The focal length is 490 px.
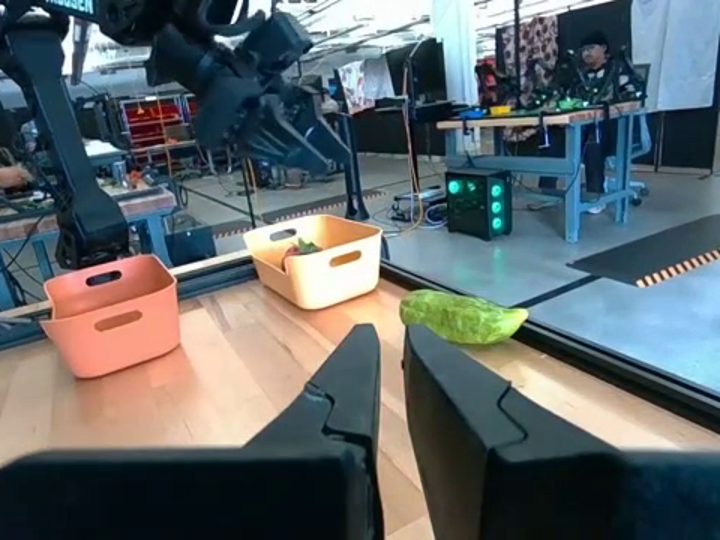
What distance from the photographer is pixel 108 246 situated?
0.67 meters

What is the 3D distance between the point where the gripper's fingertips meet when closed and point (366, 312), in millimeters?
476

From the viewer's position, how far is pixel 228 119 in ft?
1.28

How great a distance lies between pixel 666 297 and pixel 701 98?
2.43m

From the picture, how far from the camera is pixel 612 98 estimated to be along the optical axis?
3404 mm

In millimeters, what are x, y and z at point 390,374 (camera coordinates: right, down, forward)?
(28, 96, 451)

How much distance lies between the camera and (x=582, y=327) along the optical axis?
2.41 m

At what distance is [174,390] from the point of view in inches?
17.99

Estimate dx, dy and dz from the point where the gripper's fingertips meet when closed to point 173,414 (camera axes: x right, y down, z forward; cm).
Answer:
(-16.9, 10.9, 30.9)

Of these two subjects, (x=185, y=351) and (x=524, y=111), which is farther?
(x=524, y=111)

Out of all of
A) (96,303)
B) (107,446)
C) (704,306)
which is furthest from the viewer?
(704,306)

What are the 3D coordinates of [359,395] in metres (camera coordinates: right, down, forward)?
(0.000, 0.019, 0.073)

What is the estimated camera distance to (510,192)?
390.7cm

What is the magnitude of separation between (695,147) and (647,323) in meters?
3.26

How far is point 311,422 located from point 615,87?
157.03 inches

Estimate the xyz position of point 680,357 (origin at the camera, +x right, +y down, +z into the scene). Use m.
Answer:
(1.325, 0.364, 2.071)

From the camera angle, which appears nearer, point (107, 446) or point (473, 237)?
point (107, 446)

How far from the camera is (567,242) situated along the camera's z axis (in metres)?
3.62

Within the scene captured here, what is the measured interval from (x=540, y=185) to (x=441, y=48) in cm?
155.4

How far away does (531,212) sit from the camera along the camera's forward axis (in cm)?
448.3

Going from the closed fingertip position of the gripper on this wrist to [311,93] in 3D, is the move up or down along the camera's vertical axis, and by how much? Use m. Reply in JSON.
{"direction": "up", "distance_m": 0.198}

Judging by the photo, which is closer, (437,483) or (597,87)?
(437,483)

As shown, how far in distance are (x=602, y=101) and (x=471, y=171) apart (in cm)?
102.5

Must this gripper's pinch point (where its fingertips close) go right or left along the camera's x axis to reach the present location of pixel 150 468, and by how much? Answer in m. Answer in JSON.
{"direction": "left", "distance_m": 0.020}

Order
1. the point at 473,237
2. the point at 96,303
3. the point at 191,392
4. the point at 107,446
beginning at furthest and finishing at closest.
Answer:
the point at 473,237, the point at 96,303, the point at 191,392, the point at 107,446

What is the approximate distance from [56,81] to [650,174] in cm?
582.7

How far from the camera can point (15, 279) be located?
6.432 ft
